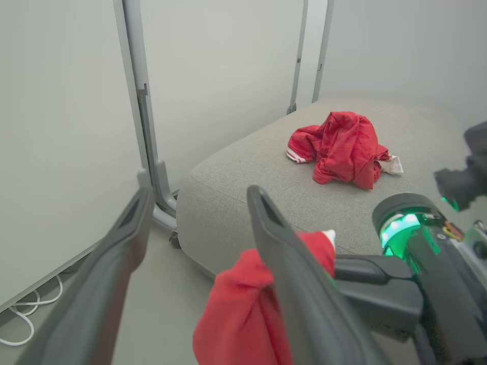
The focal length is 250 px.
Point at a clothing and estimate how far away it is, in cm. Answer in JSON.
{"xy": [339, 141], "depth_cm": 44.8}
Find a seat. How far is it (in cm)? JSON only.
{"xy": [418, 130], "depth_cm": 70.3}
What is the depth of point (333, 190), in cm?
46.2
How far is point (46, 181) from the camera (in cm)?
59.9
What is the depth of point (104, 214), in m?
0.763
